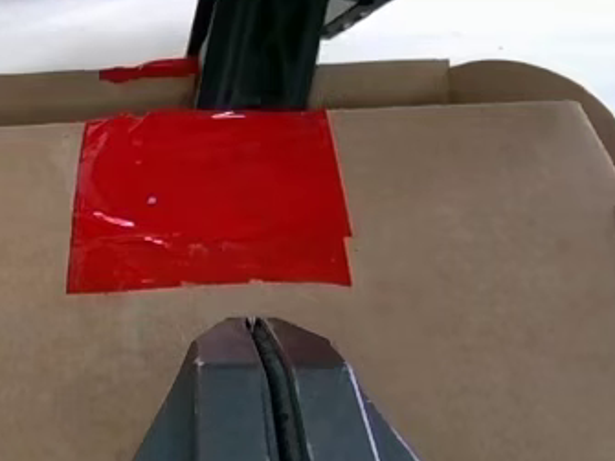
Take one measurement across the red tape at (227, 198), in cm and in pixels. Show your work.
Actual size ≈ 4.6 cm
Endpoints: (73, 203), (343, 195)
Size in the image = √((343 - 73)² + (203 - 195)²) = 270 px
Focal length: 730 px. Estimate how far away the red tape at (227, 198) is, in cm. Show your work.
Depth = focal length · actual size / size in the image = 730 · 4.6 / 270 = 12.4 cm
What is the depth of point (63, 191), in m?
0.126
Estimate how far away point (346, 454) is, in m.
0.065
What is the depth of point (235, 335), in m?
0.082
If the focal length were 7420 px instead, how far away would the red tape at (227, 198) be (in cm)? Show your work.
Depth = focal length · actual size / size in the image = 7420 · 4.6 / 270 = 126.4 cm
